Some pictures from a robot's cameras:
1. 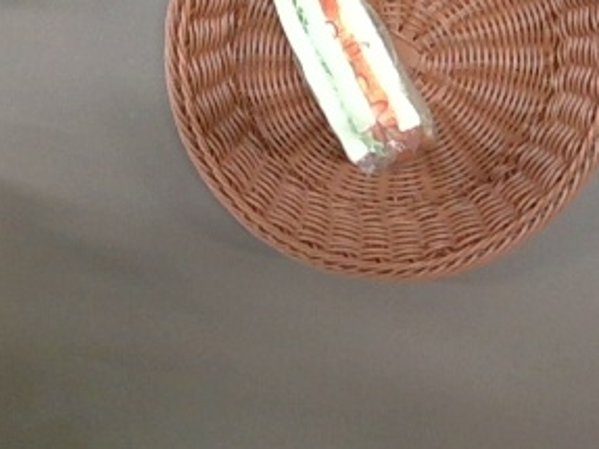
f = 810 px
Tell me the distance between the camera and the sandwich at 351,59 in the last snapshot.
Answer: I'd say 0.472m.
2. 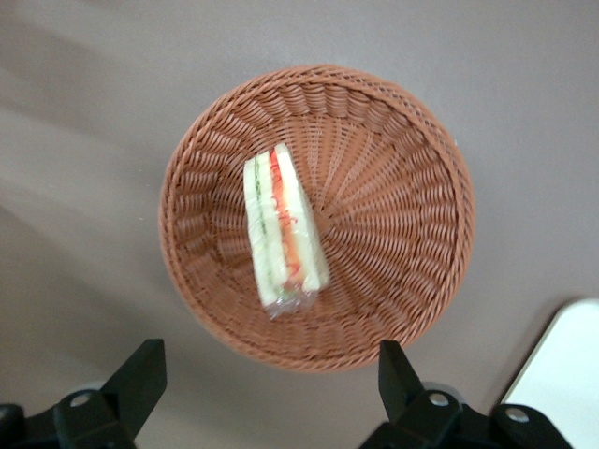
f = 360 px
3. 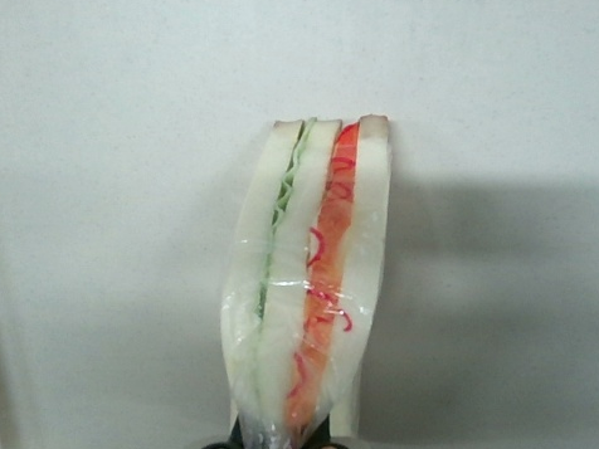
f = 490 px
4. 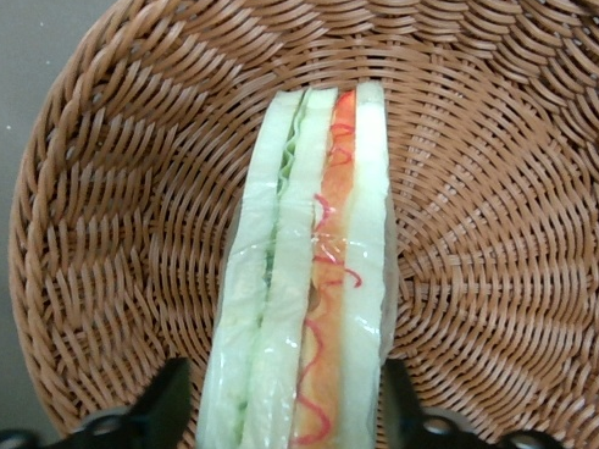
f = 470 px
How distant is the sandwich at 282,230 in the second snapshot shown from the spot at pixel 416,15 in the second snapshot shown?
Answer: About 0.242m apart.
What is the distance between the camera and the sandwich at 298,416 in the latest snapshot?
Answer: It's about 0.125m away.
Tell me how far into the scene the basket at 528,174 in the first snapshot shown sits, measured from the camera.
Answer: Its depth is about 0.548m.
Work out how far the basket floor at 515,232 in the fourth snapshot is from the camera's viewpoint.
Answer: Its depth is about 0.210m.
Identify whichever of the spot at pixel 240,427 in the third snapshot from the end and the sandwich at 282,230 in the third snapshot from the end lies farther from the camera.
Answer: the spot at pixel 240,427 in the third snapshot from the end
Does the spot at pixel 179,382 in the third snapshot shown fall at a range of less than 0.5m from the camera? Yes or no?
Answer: yes
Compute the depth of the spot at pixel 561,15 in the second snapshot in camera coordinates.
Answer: The camera is 0.335m from the spot at pixel 561,15 in the second snapshot.
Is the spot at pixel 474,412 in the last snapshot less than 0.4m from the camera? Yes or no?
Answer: yes
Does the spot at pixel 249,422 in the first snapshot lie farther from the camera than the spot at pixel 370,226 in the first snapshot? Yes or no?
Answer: yes
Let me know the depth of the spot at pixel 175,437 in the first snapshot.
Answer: Looks like 0.677m.
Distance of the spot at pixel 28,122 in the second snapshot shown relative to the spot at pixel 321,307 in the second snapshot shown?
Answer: Looks like 0.367m.
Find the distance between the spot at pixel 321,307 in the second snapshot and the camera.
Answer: Around 0.399m.
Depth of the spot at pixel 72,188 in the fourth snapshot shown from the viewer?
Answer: About 0.198m.
